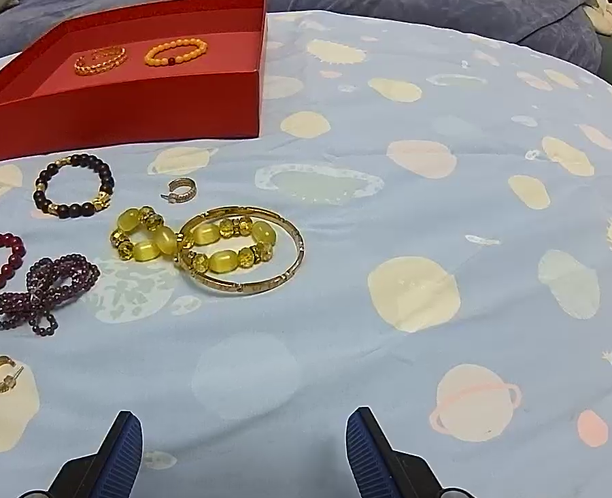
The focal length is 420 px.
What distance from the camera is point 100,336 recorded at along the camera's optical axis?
16.6 centimetres

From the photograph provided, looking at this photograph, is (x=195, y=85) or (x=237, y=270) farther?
(x=195, y=85)

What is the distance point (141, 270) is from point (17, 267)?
0.076m

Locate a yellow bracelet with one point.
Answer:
[194, 241]

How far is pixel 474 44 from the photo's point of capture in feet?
1.534

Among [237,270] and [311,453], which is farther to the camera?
[237,270]

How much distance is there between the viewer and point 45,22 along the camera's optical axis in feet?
2.538

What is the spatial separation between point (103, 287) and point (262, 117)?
168 millimetres

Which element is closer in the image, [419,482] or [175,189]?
[419,482]

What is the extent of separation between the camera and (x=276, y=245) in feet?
0.675

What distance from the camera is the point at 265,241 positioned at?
203 millimetres

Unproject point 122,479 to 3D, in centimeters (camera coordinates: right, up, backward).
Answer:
(-4.5, -5.6, -8.5)

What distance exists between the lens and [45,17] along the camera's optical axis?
785 millimetres

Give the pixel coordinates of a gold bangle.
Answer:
(282, 273)

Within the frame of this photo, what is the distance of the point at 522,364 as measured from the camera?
16.7cm

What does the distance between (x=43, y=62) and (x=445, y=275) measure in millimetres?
429

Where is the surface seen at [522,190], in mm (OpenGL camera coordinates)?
(145, 43, -255)

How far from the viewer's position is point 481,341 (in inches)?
6.86

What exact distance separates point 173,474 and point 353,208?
0.522ft
